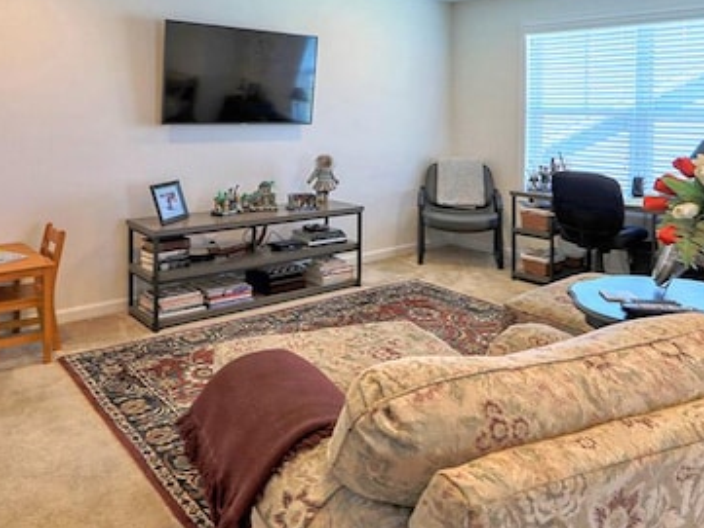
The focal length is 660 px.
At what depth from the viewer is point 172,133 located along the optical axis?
4.32m

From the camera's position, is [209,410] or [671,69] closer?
[209,410]

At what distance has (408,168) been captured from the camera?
19.7ft

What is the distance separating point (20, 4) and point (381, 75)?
117 inches

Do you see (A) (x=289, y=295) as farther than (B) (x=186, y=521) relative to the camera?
Yes

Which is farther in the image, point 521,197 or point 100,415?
point 521,197

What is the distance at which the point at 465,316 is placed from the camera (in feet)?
14.3

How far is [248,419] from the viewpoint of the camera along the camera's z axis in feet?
5.16

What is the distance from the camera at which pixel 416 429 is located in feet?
3.63

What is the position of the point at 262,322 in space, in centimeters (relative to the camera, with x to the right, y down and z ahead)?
(-56, 35, 412)

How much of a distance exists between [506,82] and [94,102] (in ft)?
11.9

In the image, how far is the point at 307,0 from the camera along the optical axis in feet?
16.0

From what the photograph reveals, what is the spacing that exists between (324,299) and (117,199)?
154cm

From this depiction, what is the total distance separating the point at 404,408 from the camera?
3.67 feet

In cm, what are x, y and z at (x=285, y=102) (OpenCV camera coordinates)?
(-50, -121, 482)

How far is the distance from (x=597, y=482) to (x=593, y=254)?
4.50 meters

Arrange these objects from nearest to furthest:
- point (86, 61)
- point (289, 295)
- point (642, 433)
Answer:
point (642, 433) → point (86, 61) → point (289, 295)

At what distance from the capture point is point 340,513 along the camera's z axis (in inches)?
49.2

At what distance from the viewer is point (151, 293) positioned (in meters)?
4.02

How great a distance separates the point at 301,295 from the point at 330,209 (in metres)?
0.65

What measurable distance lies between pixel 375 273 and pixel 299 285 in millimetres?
847

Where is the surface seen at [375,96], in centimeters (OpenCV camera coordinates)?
(19, -143, 558)

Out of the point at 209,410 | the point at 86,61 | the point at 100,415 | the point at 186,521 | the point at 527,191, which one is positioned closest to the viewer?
the point at 209,410
